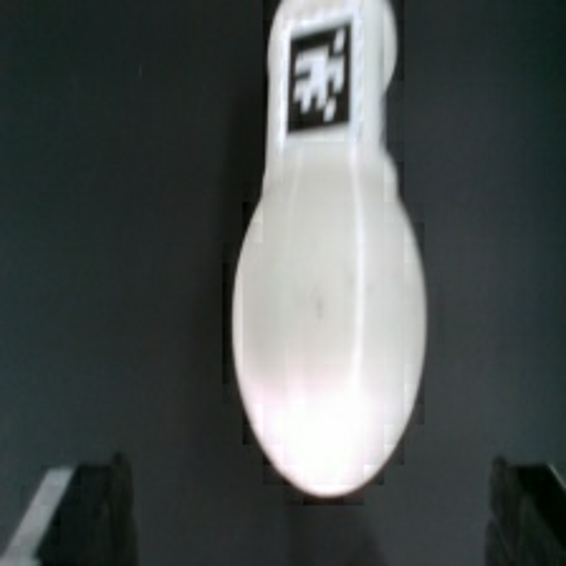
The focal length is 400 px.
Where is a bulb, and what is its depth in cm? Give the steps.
Pixel: (329, 314)
Endpoints: (243, 248), (415, 248)
Apparent span = 415 - 243 = 172 px
Actual span ≈ 4.7 cm
Depth = focal length * actual span / apparent span = 400 * 4.7 / 172 = 10.9 cm
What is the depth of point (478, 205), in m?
0.165
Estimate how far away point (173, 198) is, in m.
0.161
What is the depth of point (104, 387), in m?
0.152
